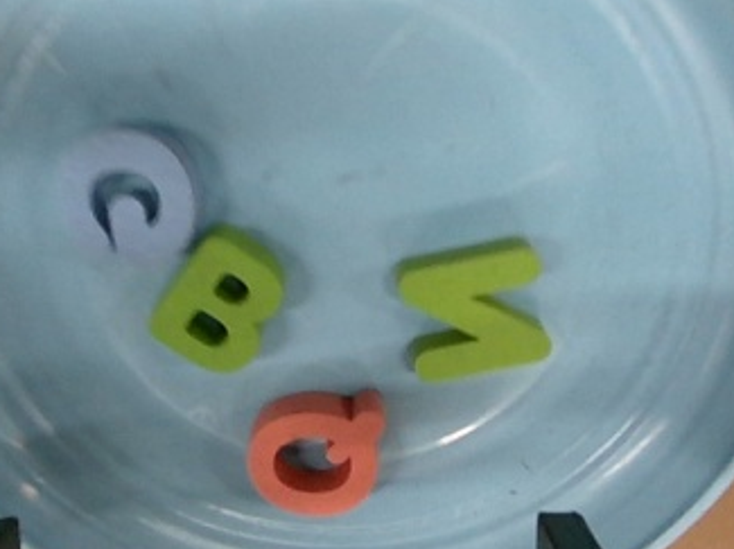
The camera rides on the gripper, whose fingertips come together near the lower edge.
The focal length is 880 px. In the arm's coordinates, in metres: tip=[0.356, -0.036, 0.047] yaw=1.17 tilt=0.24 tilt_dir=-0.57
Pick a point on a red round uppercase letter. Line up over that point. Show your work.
Red round uppercase letter: at (315, 414)
Going straight down, the gripper lands at: (296, 396)
Error right in the picture ≈ 0.004 m
Error up in the picture ≈ -0.003 m
Picture right, in the arm's axes = (cos(yaw), sin(yaw)) = (cos(1.17), sin(1.17)) = (0.390, 0.921)
Picture up, in the arm's axes = (-sin(yaw), cos(yaw)) = (-0.921, 0.390)
Move = error right × picture right + error up × picture up = 0.004 × (0.390, 0.921) + (-0.003) × (-0.921, 0.390) = (0.004, 0.003) m
Target = tip + move = (0.356, -0.036) + (0.004, 0.003) = (0.360, -0.033) m
Length of the move = √(0.004² + 0.003²) = 0.005 m
Lined up before the move (within 0.02 m)? 0.005 < 0.02, so yes
